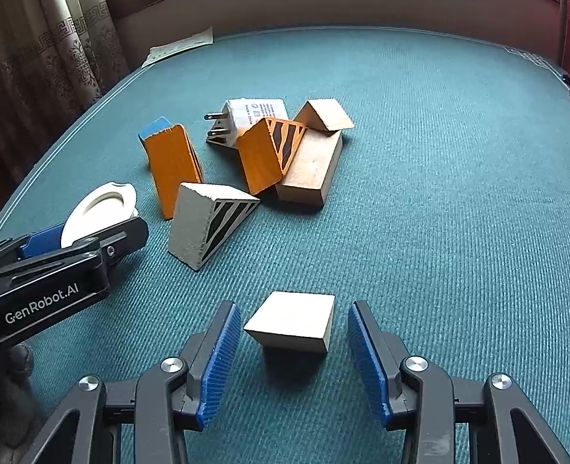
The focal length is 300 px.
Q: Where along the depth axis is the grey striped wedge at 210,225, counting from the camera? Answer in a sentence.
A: I'd say 150 mm.
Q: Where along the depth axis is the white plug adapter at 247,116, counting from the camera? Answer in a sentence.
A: I'd say 186 mm.
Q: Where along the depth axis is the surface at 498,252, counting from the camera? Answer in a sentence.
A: I'd say 127 mm.
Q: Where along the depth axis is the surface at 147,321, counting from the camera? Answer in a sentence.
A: I'd say 141 mm.
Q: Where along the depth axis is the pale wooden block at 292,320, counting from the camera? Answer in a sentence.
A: I'd say 108 mm.
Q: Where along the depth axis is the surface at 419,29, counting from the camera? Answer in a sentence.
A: I'd say 380 mm.
